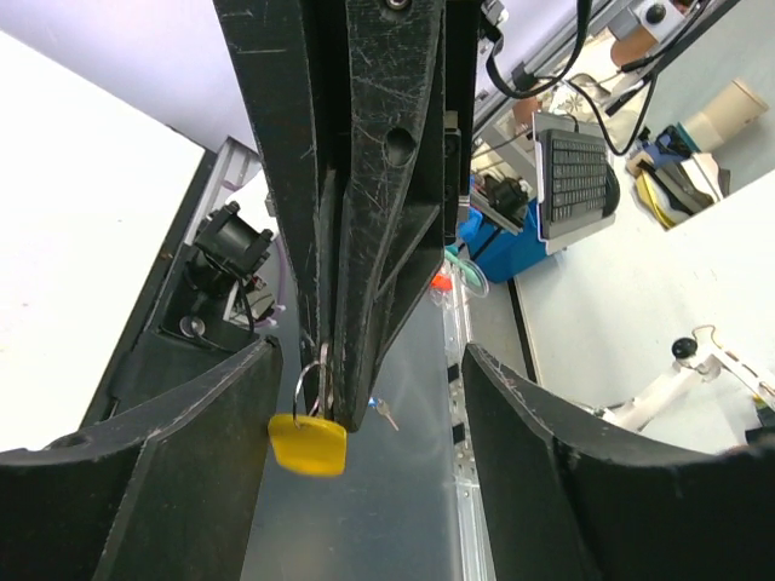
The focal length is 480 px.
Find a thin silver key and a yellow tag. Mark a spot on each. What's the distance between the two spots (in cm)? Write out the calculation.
Thin silver key: at (383, 410), depth ≈ 73.0 cm
Yellow tag: at (310, 448), depth ≈ 12.6 cm
Offset in the image plane ≈ 13.7 cm
Depth offset = 73.0 − 12.6 = 60.4 cm
Total distance = √(offset in the image plane² + depth offset²) = √(13.7² + 60.4²) = 61.9 cm
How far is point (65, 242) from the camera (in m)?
0.543
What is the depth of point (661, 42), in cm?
58.5
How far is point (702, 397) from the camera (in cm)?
192.6
